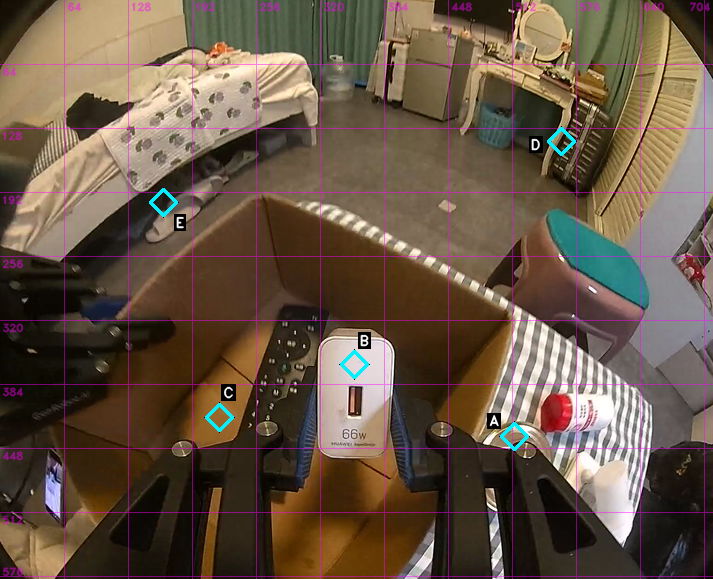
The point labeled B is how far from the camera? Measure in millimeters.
approx. 100 mm
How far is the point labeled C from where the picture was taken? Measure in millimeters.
approx. 187 mm
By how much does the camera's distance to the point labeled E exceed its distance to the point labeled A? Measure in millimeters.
approx. 989 mm
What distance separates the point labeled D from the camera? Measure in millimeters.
approx. 1414 mm
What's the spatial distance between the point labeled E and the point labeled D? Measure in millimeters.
approx. 2533 mm
